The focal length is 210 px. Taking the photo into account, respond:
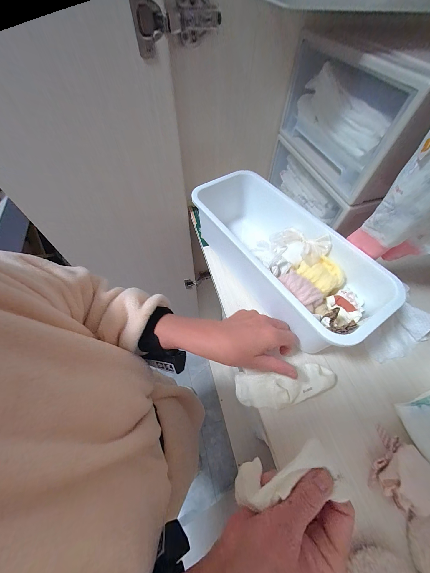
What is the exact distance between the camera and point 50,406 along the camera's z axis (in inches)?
6.95

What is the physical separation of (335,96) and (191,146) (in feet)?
1.00

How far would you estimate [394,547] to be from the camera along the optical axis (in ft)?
0.72

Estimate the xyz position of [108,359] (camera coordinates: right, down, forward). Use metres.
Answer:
(-0.125, 0.086, 0.245)

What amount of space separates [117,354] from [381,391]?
1.233 feet

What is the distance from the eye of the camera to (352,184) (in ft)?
1.04

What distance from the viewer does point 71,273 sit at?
0.29 meters

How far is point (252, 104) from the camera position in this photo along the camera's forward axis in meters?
0.43

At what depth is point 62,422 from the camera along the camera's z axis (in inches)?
7.05

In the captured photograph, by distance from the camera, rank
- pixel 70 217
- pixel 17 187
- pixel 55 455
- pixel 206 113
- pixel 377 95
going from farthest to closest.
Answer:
pixel 70 217 > pixel 17 187 > pixel 206 113 > pixel 377 95 > pixel 55 455

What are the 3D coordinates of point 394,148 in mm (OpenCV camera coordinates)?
(216, -166, 251)

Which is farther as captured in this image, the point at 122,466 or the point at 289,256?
the point at 289,256

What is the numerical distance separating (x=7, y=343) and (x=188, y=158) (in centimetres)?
53.3

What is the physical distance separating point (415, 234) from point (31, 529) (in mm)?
477

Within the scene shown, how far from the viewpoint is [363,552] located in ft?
0.72

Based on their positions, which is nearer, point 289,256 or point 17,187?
point 289,256

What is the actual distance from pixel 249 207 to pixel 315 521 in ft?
1.56

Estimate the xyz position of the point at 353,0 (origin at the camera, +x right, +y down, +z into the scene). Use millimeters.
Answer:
(147, -303, 222)

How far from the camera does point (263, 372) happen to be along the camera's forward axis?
32.2cm

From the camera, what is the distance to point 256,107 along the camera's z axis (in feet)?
1.43

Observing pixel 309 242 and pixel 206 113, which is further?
pixel 206 113

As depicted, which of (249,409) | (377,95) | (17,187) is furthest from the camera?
(249,409)

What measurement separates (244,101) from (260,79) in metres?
0.04
